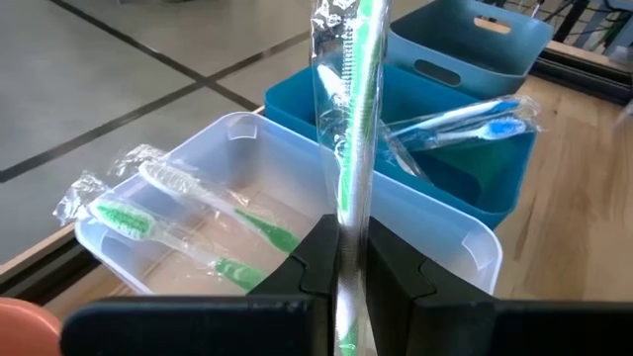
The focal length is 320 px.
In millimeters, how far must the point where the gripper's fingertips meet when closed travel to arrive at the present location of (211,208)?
94

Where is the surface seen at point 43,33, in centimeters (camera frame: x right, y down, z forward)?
(-192.8, -103.2, 221.9)

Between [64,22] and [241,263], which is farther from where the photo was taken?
[64,22]

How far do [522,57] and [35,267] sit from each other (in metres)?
0.522

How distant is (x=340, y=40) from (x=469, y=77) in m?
0.249

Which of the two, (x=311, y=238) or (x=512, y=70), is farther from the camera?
(x=512, y=70)

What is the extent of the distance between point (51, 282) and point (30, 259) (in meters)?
0.019

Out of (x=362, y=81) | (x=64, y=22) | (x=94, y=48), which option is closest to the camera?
(x=362, y=81)

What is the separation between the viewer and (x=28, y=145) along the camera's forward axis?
1465mm

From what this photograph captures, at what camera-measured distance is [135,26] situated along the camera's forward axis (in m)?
2.447

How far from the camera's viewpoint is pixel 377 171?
0.673ft

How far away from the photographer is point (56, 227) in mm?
1190

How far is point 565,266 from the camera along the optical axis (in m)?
0.241

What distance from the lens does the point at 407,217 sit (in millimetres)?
197

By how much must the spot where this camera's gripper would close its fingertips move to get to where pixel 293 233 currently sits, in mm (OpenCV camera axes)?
(-25, 12, 77)

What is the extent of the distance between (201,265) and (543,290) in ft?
0.758

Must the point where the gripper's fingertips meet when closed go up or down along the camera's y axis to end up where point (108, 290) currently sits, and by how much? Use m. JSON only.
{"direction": "down", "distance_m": 0.048}

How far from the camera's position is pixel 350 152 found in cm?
8.9

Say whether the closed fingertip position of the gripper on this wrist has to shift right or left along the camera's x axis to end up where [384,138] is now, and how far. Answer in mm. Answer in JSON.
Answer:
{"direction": "right", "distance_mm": 42}

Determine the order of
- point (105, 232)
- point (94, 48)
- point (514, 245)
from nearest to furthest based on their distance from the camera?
point (105, 232)
point (514, 245)
point (94, 48)

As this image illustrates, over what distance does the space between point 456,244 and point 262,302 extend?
0.179m

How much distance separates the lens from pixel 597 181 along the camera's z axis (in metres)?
0.314

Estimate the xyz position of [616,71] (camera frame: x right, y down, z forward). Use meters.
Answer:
(0.435, -0.159, 0.463)

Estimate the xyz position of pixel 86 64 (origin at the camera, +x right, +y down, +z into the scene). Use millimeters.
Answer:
(-1457, -727, 1988)

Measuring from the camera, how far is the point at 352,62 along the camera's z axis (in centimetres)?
8.4

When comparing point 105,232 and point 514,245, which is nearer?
point 105,232

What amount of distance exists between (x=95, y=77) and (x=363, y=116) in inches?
92.19
